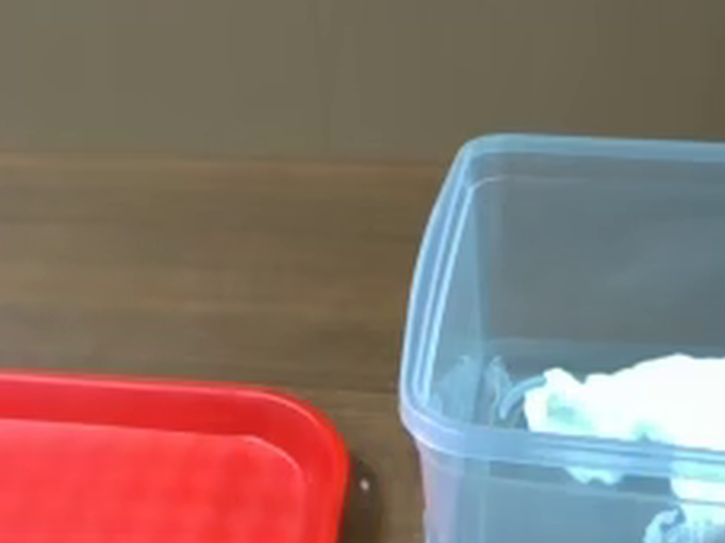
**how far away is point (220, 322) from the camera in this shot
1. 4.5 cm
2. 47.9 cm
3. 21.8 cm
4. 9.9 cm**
2. 47.9 cm

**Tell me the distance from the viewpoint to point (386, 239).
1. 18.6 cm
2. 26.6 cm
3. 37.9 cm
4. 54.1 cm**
4. 54.1 cm

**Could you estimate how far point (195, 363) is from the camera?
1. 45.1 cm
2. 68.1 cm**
1. 45.1 cm

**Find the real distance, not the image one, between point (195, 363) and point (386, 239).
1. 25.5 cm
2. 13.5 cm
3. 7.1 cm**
2. 13.5 cm

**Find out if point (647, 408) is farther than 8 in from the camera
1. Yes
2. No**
1. Yes

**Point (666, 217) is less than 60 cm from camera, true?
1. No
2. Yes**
2. Yes

